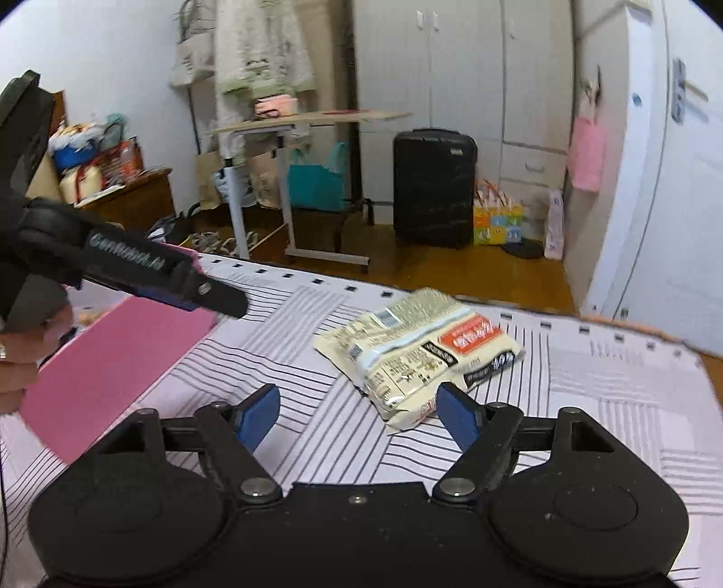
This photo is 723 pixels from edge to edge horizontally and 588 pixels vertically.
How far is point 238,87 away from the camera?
3.655ft

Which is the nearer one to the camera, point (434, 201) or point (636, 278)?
point (636, 278)

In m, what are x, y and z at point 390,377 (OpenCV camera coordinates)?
(0.028, 0.054, 0.288)

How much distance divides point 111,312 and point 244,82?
4.317ft

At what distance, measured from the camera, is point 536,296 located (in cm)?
123.9

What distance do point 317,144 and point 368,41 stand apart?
26.09 inches

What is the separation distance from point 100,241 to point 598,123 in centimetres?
146.4

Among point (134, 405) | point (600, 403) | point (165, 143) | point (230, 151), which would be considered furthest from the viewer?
point (165, 143)

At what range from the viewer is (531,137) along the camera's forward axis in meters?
1.317

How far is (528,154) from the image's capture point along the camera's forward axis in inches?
54.06

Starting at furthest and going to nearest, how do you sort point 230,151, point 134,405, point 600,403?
point 230,151 > point 134,405 > point 600,403

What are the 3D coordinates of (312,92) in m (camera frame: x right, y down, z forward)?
(-0.235, -1.177, 1.495)

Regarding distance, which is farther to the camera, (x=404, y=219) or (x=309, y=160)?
(x=309, y=160)

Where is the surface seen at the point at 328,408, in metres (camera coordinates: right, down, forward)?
(-0.027, 0.087, 0.306)

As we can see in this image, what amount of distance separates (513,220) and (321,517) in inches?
68.54

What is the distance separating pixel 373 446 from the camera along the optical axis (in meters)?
0.270

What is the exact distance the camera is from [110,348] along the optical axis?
275mm

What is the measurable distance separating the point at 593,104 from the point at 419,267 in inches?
41.43

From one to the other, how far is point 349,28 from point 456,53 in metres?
0.639

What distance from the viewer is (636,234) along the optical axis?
2.754 feet

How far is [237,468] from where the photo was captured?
0.061m

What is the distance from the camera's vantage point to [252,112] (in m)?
1.348

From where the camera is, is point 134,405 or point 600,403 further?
point 134,405
